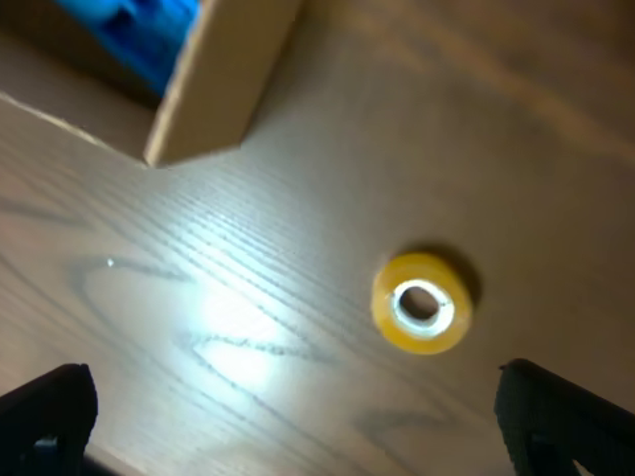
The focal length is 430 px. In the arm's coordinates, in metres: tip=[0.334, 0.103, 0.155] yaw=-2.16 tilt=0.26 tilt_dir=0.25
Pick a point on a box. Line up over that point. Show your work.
Box: at (11, 45)
Going straight down, the gripper lands at: (348, 223)
Offset right in the picture ≈ -0.190 m
Offset up in the picture ≈ 0.100 m
Picture right, in the arm's axes = (cos(yaw), sin(yaw)) = (cos(-2.16), sin(-2.16)) = (-0.556, -0.831)
Picture up, in the arm's axes = (-sin(yaw), cos(yaw)) = (0.831, -0.556)
Move = offset right × picture right + offset up × picture up = -0.190 × (-0.556, -0.831) + 0.100 × (0.831, -0.556) = (0.189, 0.102) m
New position = tip + move = (0.334, 0.103) + (0.189, 0.102) = (0.523, 0.205) m
Length of the move = √(0.189² + 0.102²) = 0.215 m
Already lined up (within 0.02 m)? 0.215 ≥ 0.02, so no
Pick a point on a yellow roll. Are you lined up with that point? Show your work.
Yellow roll: at (420, 336)
Going straight down, the gripper lands at: (348, 223)
Offset right in the picture ≈ 0.046 m
Offset up in the picture ≈ -0.063 m
Picture right, in the arm's axes = (cos(yaw), sin(yaw)) = (cos(-2.16), sin(-2.16)) = (-0.556, -0.831)
Picture up, in the arm's axes = (-sin(yaw), cos(yaw)) = (0.831, -0.556)
Move = offset right × picture right + offset up × picture up = 0.046 × (-0.556, -0.831) + (-0.063) × (0.831, -0.556) = (-0.078, -0.003) m
New position = tip + move = (0.334, 0.103) + (-0.078, -0.003) = (0.256, 0.100) m
Length of the move = √((-0.078)² + (-0.003)²) = 0.078 m
Lined up (within 0.02 m)? 0.078 ≥ 0.02, so no
